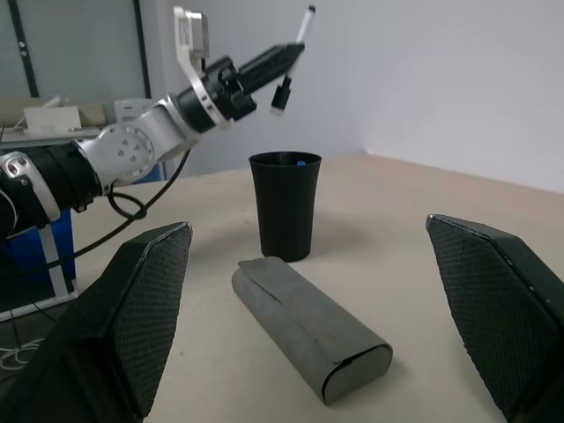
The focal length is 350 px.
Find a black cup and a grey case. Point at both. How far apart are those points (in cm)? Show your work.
Black cup: pixel (291, 209), depth ≈ 37.4 cm
Grey case: pixel (336, 352), depth ≈ 21.2 cm
Offset across the image ≈ 9.0 cm
Depth offset = 37.4 − 21.2 = 16.2 cm
Total distance = √(offset across the image² + depth offset²) = √(9.0² + 16.2²) = 18.5 cm
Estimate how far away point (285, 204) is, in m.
0.369
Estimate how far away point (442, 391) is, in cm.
21.8
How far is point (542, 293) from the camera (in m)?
0.060
